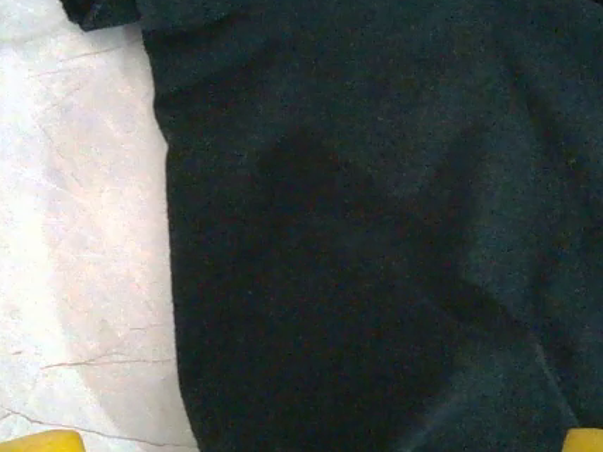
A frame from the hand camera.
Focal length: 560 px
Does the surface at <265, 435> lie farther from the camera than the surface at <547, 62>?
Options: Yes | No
No
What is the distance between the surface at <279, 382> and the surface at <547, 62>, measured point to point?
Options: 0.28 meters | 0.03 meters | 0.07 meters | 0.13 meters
0.13 meters
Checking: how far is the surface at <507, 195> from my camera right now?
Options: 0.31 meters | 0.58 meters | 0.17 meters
0.17 meters
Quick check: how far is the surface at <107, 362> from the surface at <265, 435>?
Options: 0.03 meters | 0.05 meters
0.05 meters
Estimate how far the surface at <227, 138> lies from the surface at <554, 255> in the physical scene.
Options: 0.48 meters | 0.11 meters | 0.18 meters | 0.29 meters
0.11 meters
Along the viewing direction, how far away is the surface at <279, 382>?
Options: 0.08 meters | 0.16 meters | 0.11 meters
0.16 meters
